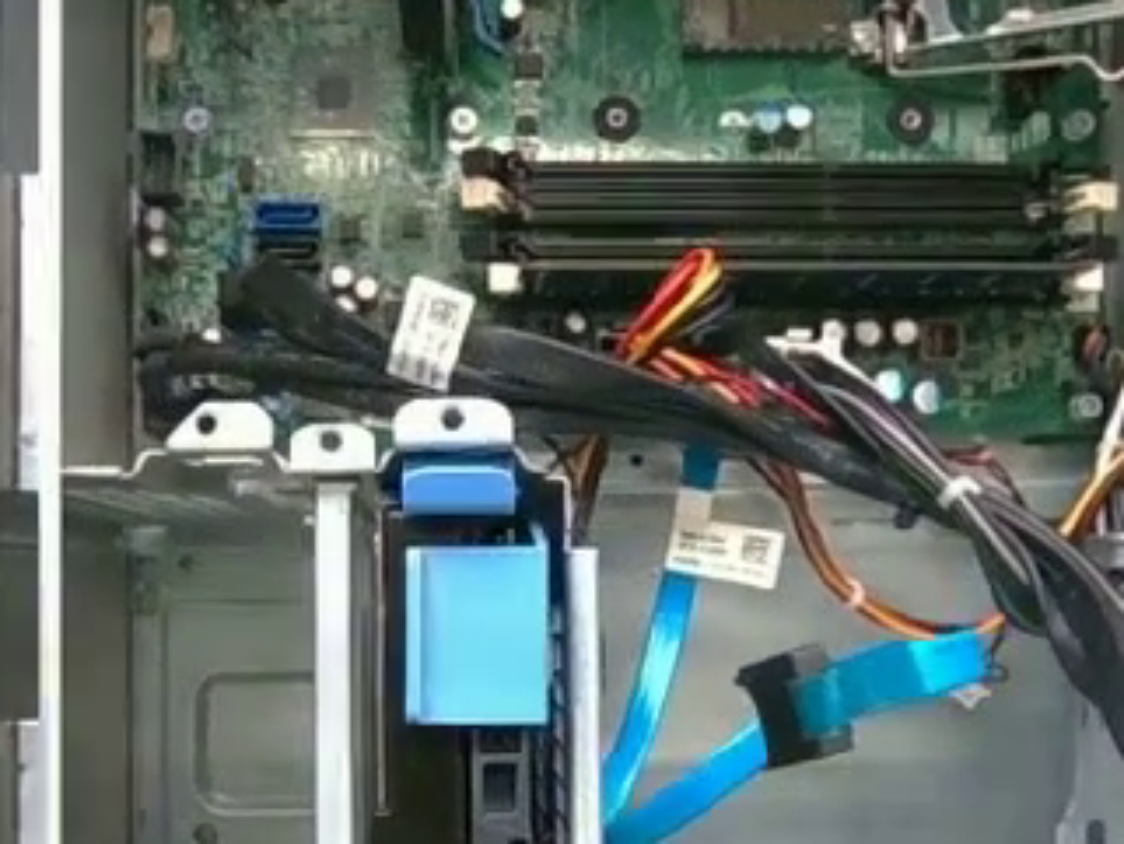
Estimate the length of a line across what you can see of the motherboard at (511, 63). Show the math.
True size ~ 22.2 cm
Edges: (141, 63), (1034, 63)
Size in the image = 1034 - 141 = 893 px
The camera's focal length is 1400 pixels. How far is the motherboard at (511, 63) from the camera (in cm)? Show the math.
Distance = focal length * true size / size in the image = 1400 * 22.2 / 893 = 34.8 cm
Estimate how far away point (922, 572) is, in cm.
35.7
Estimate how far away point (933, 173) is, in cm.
34.4
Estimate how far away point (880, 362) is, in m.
0.347
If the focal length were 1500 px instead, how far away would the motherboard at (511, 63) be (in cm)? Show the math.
Distance = focal length * true size / size in the image = 1500 * 22.2 / 893 = 37.3 cm
